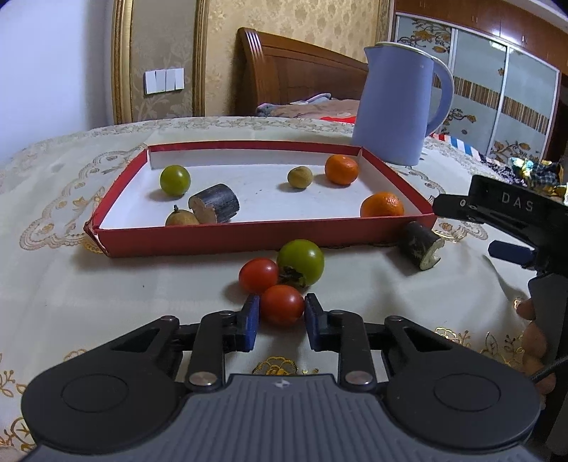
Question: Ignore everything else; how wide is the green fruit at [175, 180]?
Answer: about 35 millimeters

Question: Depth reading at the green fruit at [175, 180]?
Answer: about 266 millimeters

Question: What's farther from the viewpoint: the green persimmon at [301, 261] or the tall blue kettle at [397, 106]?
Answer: the tall blue kettle

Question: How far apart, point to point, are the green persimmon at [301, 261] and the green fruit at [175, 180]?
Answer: about 172 millimeters

